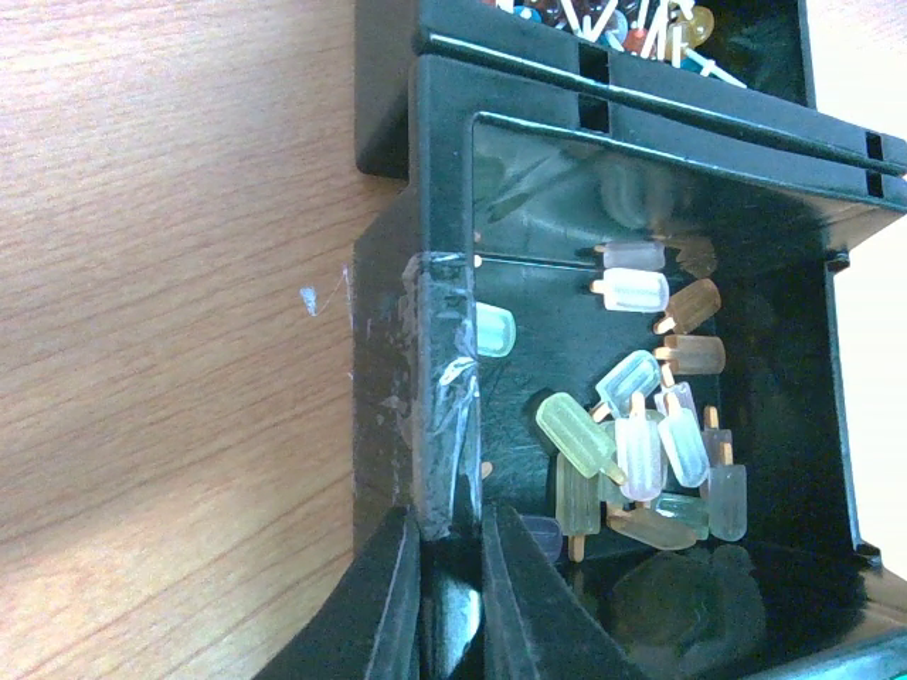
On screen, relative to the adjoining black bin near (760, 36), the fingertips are lower.
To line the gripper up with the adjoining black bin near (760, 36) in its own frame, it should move 12 cm right and 9 cm up.
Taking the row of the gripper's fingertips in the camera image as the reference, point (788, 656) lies below it.
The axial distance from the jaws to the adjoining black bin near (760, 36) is 17 cm.
